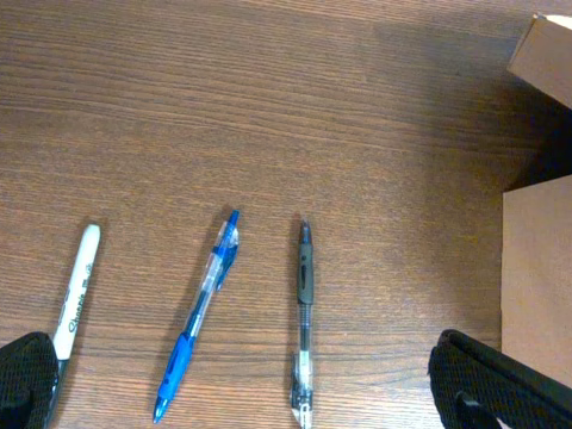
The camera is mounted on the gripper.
In this photo, the way the black pen seen at (x=304, y=319) must go, left or right, to reach the blue pen seen at (x=198, y=316) is left.
With respect to the white marker seen at (x=78, y=290), the fingertips show up on the right side of the frame.
